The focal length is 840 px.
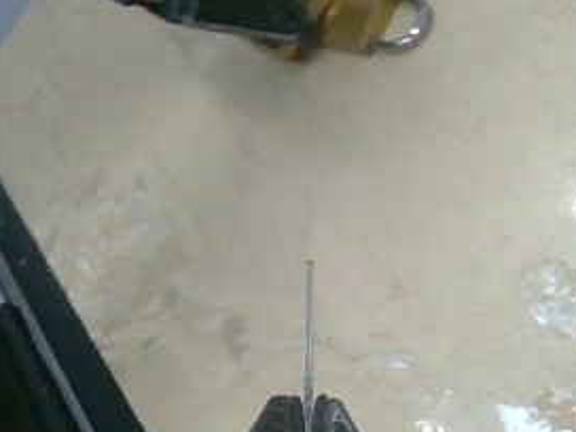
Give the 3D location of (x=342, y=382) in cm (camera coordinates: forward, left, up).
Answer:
(35.9, -2.4, -7.3)

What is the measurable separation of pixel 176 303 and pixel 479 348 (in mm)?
181

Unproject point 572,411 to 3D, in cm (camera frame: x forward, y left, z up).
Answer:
(29.1, -10.3, -7.0)

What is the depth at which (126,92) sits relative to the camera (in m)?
0.553

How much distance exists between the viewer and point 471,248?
1.130 ft

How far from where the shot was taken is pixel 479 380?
318 millimetres

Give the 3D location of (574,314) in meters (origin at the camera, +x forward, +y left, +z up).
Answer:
(0.305, -0.107, -0.037)

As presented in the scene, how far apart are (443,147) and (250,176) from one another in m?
0.115

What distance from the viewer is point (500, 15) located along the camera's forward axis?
383 mm

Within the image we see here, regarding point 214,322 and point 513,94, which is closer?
point 513,94

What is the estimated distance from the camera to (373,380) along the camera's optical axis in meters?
0.349

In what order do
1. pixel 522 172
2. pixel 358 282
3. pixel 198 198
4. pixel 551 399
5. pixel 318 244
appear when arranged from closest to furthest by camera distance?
pixel 551 399 < pixel 522 172 < pixel 358 282 < pixel 318 244 < pixel 198 198

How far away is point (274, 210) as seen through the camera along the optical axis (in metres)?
0.426

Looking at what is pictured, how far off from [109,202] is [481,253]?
26.2 centimetres

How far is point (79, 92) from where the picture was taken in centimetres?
59.0

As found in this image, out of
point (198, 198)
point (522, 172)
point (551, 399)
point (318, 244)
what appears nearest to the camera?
point (551, 399)

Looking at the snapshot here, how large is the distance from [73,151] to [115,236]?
9.3cm

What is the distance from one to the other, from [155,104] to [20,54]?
0.643 ft

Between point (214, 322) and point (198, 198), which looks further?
point (198, 198)

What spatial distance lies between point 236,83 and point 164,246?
0.101 meters

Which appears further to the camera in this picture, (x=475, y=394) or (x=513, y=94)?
(x=513, y=94)

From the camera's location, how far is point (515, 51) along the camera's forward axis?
0.370 meters

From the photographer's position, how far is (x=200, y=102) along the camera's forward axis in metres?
0.498
